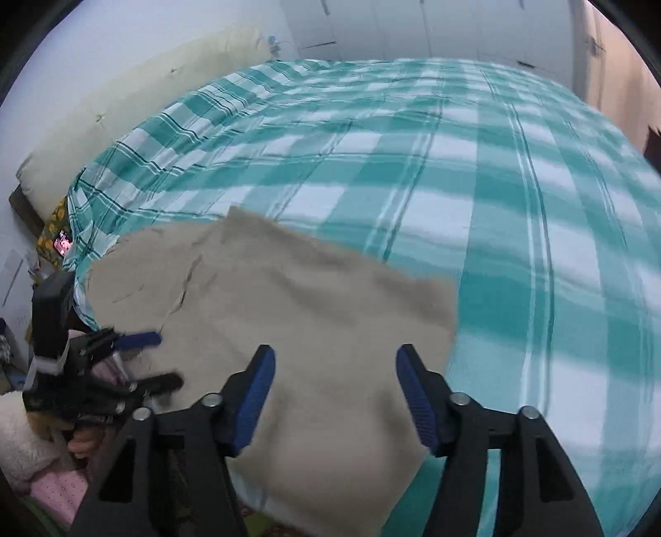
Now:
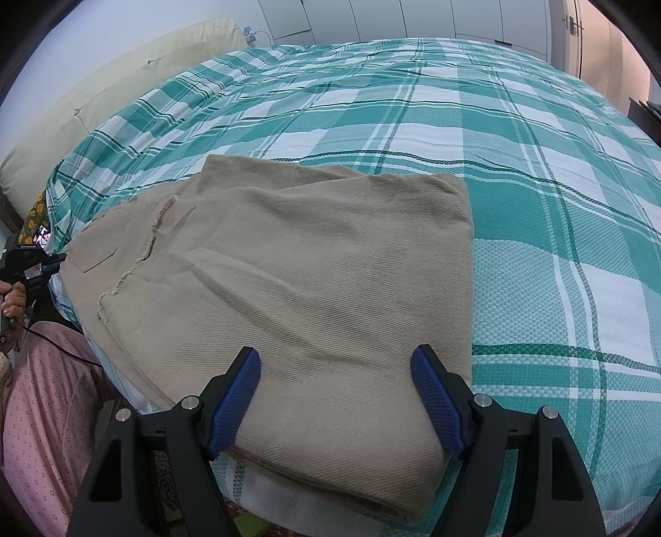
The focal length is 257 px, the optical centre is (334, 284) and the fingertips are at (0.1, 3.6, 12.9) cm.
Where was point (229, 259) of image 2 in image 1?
[254, 333]
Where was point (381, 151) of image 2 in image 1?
[391, 231]
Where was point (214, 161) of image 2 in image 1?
[237, 217]
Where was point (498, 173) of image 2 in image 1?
[497, 264]
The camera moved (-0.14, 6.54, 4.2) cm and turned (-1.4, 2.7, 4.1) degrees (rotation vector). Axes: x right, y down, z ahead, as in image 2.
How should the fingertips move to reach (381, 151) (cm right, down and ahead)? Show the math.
Match in image 1: (391, 231)
Lens distortion: too large to triangulate
Depth by eye ≈ 24.0 cm
Right of the camera ≈ 4.9 cm
Down from the camera ≈ -13.9 cm
From the fingertips = (right, down, depth) − fingertips = (4.9, -13.9, 24.0) − (0.1, 3.6, 12.9) = (4.8, -17.5, 11.1) cm
Would closing now pinch that exact spot? no
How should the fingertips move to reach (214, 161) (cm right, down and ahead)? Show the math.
Match in image 1: (237, 217)
Lens distortion: too large to triangulate
Depth by eye ≈ 24.5 cm
Right of the camera ≈ -13.7 cm
Down from the camera ≈ -14.1 cm
From the fingertips = (right, down, depth) − fingertips = (-13.7, -14.1, 24.5) − (0.1, 3.6, 12.9) = (-13.8, -17.7, 11.6) cm
Would closing now pinch that exact spot? no
